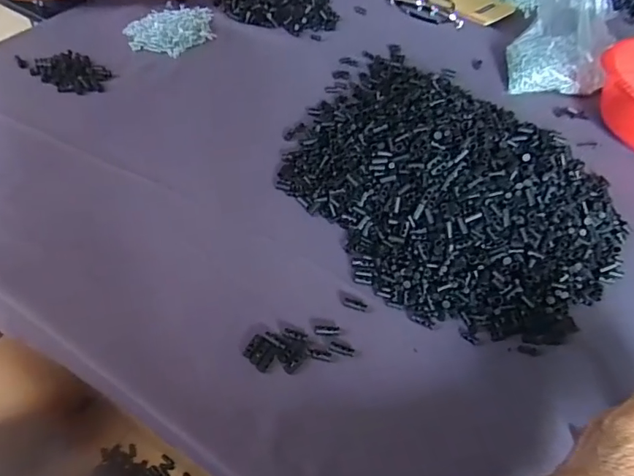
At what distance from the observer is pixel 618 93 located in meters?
0.708

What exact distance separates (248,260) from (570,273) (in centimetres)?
35.5

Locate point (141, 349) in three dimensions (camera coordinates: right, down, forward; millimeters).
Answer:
(-170, 107, 429)

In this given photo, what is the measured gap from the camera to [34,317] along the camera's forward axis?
1.428 ft

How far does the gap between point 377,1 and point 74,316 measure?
80.9 cm

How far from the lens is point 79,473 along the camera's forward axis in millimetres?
796

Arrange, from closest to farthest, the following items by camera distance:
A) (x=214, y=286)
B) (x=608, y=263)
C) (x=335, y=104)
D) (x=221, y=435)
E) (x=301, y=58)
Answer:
(x=221, y=435) → (x=214, y=286) → (x=608, y=263) → (x=335, y=104) → (x=301, y=58)

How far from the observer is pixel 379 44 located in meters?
0.861

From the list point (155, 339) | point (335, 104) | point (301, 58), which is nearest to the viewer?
point (155, 339)

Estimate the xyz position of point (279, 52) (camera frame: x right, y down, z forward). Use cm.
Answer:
(-6.5, -30.0, 79.2)

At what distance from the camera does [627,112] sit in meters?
0.698

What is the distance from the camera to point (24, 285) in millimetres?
455

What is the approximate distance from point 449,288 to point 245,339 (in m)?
0.220

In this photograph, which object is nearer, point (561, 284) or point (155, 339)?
point (155, 339)

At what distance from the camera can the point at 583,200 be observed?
58.3 cm

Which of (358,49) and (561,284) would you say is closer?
(561,284)

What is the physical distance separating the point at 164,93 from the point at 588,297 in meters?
0.610

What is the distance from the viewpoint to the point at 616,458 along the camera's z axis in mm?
326

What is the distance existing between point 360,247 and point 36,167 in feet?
1.351

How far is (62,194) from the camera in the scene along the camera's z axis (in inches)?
21.35

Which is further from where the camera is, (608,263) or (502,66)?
(502,66)

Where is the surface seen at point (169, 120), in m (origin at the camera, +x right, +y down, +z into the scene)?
(-0.208, -0.163, 0.655)

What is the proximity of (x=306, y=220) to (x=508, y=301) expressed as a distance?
0.781ft
